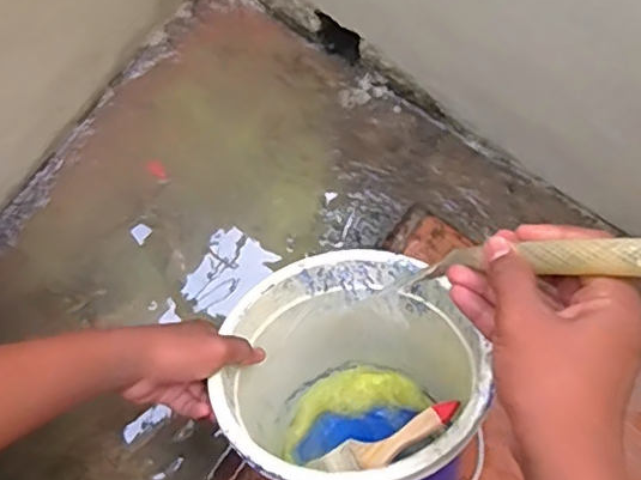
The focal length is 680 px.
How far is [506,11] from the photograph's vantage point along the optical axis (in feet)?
2.161

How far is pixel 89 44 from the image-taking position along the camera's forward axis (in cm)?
72.5

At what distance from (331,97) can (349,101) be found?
0.077 ft

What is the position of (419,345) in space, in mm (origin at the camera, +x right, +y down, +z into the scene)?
(105, 112, 748)

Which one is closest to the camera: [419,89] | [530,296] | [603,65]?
[530,296]

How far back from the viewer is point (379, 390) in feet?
2.463

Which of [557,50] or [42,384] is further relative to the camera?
[557,50]

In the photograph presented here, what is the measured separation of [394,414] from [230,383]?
218 mm

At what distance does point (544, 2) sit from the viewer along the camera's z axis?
0.621 metres

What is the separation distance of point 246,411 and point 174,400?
0.084 m

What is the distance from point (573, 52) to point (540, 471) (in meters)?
0.445

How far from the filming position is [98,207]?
2.638 ft

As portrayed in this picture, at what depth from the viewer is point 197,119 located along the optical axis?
0.843 m

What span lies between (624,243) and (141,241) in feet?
1.867

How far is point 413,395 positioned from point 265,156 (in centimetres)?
33.4

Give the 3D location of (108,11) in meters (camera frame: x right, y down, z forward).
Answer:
(-0.230, -0.248, 0.716)

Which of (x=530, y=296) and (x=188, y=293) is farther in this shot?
(x=188, y=293)

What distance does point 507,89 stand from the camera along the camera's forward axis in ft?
2.494

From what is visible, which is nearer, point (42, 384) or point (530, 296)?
point (530, 296)

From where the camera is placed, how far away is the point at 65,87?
732 millimetres

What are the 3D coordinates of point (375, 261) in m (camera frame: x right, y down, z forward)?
(0.050, 0.020, 0.647)

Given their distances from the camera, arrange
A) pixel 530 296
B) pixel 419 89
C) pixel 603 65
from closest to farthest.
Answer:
1. pixel 530 296
2. pixel 603 65
3. pixel 419 89

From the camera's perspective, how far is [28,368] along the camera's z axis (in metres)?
0.433
